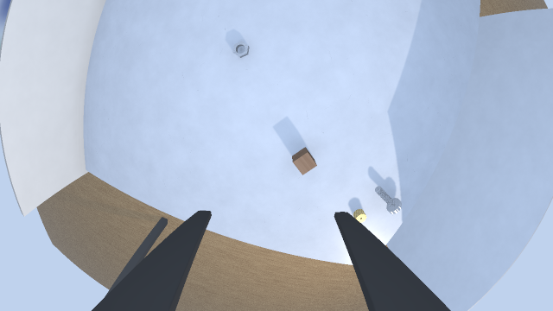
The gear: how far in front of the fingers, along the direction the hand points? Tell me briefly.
Along the gripper's pointing direction, the gear lies ahead of the fingertips by 25.2 cm.
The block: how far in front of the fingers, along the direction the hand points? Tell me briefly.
Along the gripper's pointing direction, the block lies ahead of the fingertips by 24.6 cm.
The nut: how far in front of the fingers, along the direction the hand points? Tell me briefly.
Along the gripper's pointing direction, the nut lies ahead of the fingertips by 27.5 cm.
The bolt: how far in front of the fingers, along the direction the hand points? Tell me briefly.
Along the gripper's pointing direction, the bolt lies ahead of the fingertips by 24.6 cm.
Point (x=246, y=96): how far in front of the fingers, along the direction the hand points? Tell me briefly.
Along the gripper's pointing direction, point (x=246, y=96) lies ahead of the fingertips by 28.3 cm.
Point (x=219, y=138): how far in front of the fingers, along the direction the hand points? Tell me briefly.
Along the gripper's pointing direction, point (x=219, y=138) lies ahead of the fingertips by 28.4 cm.
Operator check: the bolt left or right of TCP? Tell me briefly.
Measured against the claw, the bolt lies right.
